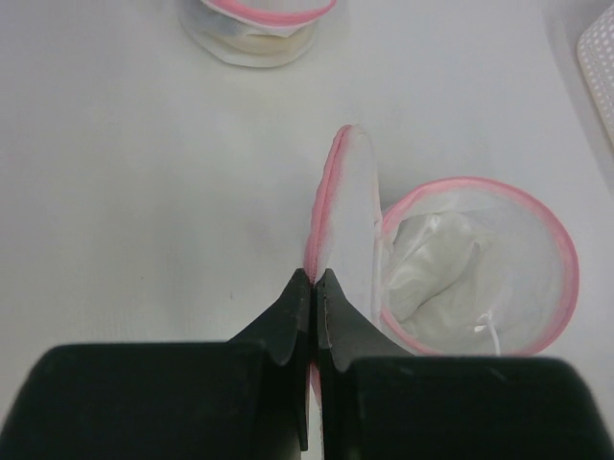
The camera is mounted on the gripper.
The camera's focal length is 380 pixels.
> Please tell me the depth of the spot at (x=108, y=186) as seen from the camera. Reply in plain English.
From the viewpoint of this photo, the spot at (x=108, y=186) is 36.4 centimeters away.
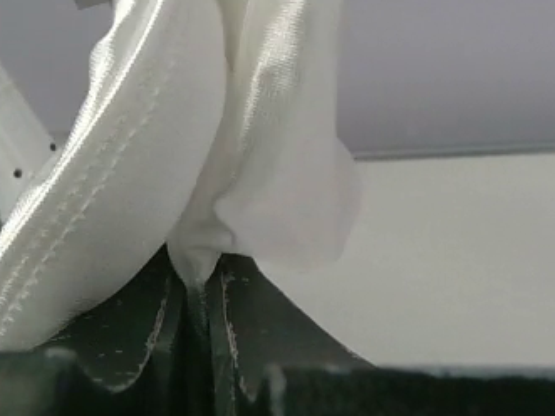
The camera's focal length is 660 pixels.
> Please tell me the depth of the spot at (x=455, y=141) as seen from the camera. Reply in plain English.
From the viewpoint of this photo, the spot at (x=455, y=141) is 81.8 centimeters away.
